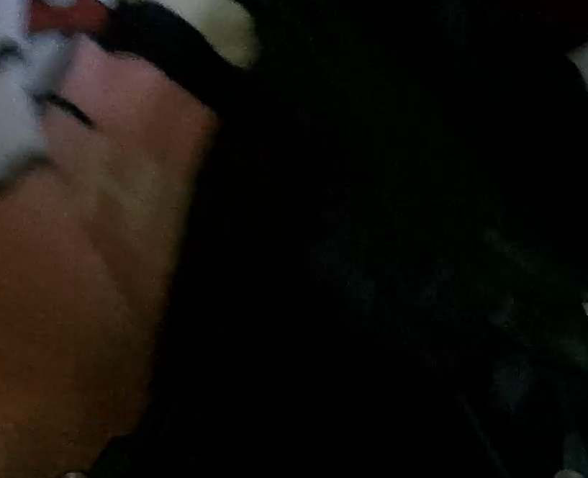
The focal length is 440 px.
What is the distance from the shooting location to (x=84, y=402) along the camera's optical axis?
9.0 centimetres

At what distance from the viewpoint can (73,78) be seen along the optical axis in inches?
4.58

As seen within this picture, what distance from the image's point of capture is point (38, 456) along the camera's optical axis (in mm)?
78

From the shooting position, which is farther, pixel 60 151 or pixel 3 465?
pixel 60 151

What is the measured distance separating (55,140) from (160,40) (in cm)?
6.4

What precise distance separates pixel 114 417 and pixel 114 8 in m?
0.140

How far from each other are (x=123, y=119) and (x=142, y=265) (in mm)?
45

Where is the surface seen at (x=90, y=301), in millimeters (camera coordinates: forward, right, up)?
(99, -50, -14)

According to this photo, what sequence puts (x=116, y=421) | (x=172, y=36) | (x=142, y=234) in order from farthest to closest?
(x=172, y=36), (x=142, y=234), (x=116, y=421)

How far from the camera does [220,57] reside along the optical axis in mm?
162

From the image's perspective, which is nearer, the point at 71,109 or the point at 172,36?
the point at 71,109

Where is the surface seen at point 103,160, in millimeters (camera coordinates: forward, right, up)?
(113, -53, 22)

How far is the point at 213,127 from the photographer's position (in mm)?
144

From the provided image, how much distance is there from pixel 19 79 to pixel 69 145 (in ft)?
0.095

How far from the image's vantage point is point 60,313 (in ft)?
0.304

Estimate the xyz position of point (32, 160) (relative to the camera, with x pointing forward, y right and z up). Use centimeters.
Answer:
(10.0, -6.8, 2.2)

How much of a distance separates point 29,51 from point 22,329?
85mm

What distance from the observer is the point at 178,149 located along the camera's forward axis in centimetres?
13.1

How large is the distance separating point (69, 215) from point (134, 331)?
3.4cm

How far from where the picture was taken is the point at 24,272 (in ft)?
0.295

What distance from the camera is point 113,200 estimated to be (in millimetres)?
111

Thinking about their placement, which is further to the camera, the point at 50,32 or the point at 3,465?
the point at 50,32

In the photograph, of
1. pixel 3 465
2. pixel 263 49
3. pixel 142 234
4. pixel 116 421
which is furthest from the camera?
pixel 263 49
